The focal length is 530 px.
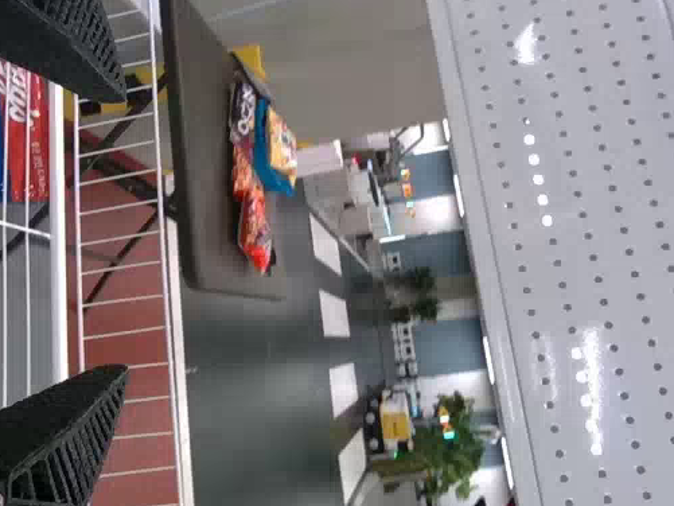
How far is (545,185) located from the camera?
0.39 metres

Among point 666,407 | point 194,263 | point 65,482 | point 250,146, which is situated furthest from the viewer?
point 250,146

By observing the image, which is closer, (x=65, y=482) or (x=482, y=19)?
(x=65, y=482)

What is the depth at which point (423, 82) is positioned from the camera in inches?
80.70

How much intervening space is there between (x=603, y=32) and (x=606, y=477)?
0.32 metres

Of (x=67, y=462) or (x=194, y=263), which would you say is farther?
(x=194, y=263)

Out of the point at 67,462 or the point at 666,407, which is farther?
the point at 666,407

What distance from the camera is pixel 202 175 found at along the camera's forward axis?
1283mm

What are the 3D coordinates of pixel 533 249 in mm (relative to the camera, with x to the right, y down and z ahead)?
(142, -3, 383)

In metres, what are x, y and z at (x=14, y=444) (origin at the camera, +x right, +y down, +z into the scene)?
(-0.068, 0.040, 0.112)

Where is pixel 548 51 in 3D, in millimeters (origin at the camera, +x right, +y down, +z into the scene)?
(164, -157, 404)

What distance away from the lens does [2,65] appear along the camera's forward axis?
17.24 inches

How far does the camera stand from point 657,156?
1.244 feet

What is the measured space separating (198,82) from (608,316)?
1224 millimetres

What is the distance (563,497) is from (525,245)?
0.17 metres

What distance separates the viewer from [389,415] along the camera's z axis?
26.212 ft

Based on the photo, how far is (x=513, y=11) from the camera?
413 mm

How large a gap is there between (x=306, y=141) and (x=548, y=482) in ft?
7.33

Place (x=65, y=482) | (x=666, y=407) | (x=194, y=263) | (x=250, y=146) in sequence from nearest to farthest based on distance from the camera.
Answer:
1. (x=65, y=482)
2. (x=666, y=407)
3. (x=194, y=263)
4. (x=250, y=146)

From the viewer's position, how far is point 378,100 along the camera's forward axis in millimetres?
2143

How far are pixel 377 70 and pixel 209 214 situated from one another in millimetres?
977

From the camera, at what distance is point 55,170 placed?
0.47 m

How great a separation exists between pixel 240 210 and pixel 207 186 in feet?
0.65
